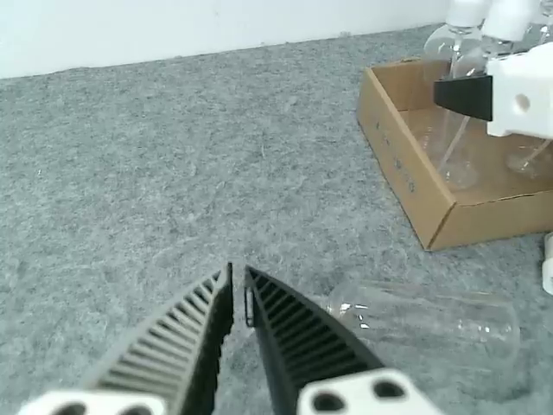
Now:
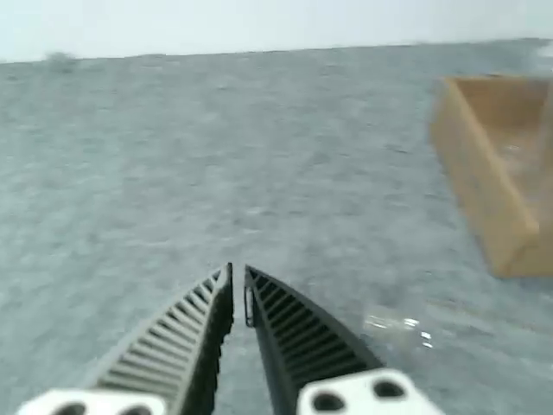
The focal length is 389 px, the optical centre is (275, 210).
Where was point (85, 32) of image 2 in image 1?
[2, 52]
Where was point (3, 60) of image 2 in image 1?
out of view
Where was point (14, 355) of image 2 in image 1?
out of view
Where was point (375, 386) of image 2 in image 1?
on the gripper
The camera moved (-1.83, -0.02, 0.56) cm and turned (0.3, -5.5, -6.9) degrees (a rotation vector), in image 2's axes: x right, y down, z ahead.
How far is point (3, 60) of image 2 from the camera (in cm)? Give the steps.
Match in image 1: out of view, so can't triangulate
Estimated depth ≈ 45.1 cm
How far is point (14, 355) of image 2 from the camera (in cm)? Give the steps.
Match in image 1: out of view, so can't triangulate
Estimated depth ≈ 22.9 cm
